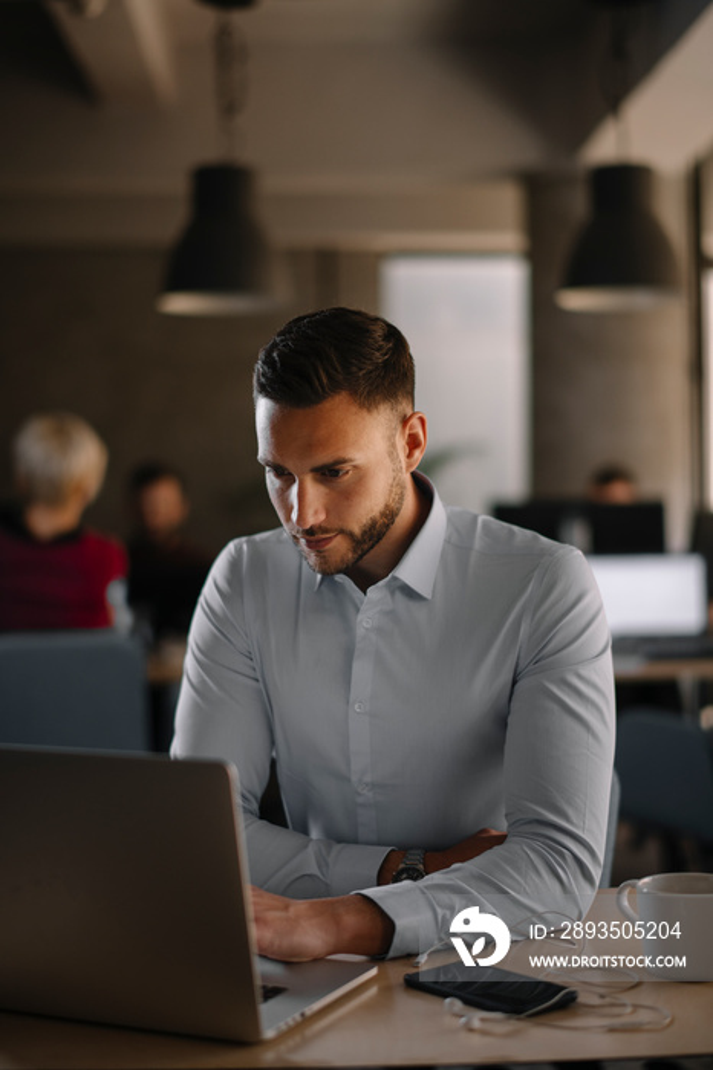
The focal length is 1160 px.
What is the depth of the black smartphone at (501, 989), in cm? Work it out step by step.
Opposite edges: (417, 970), (561, 1009)
Real span parallel to the image plane ≈ 13.2 cm
Span in the image = √((561 − 417)² + (1009 − 970)²) = 149 px
Depth = focal length × real span ÷ span in the image = 1160 × 13.2 ÷ 149 = 102.8 cm
